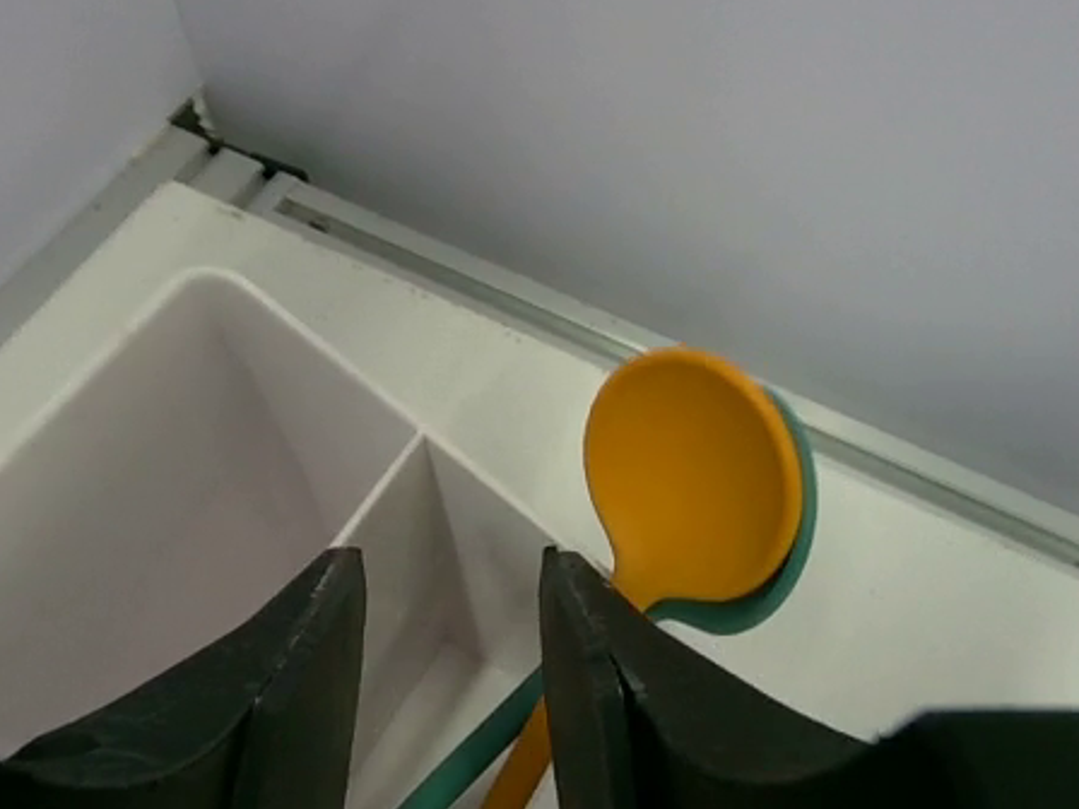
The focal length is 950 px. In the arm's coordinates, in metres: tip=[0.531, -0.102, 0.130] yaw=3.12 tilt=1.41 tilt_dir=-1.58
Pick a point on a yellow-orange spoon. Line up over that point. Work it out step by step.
Yellow-orange spoon: at (692, 473)
Spot straight below the gripper: (474, 758)
Error right in the image ~ 0.041 m
Error up in the image ~ 0.018 m
Image right, in the arm's axes = (cos(yaw), sin(yaw)) = (cos(3.12), sin(3.12)) = (-1.000, 0.022)
Image up, in the arm's axes = (-sin(yaw), cos(yaw)) = (-0.022, -1.000)
Move = error right * image right + error up * image up = 0.041 * (-1.000, 0.022) + 0.018 * (-0.022, -1.000) = (-0.041, -0.017) m
New position = tip + move = (0.531, -0.102) + (-0.041, -0.017) = (0.490, -0.119) m
Length of the move = sqrt((-0.041)**2 + (-0.017)**2) = 0.044 m
Already lined up (within 0.02 m)? 0.044 >= 0.02, so no
